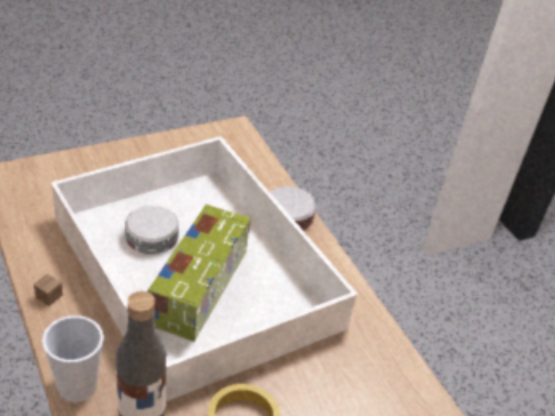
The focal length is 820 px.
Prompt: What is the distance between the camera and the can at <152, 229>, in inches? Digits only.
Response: 49.2

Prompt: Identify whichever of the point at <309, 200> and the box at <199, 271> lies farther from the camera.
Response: point at <309, 200>

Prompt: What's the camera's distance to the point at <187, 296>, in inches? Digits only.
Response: 43.3

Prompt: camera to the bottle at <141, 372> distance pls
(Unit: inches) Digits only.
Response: 36.2

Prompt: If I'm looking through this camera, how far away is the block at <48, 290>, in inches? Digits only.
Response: 45.0

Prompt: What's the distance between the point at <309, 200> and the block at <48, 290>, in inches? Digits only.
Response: 17.7

